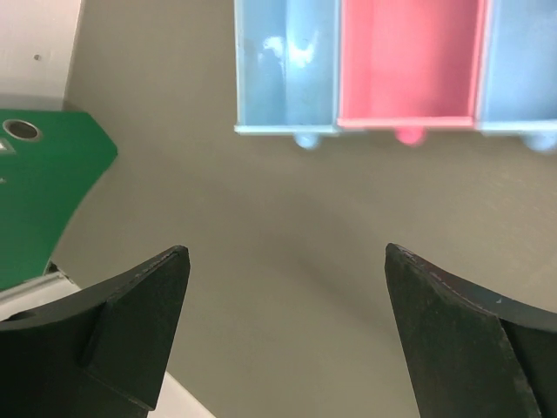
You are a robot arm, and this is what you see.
Do you know how far the fingertips are from the light blue bin at (287, 38) in cm? Round it. Digits only.
21
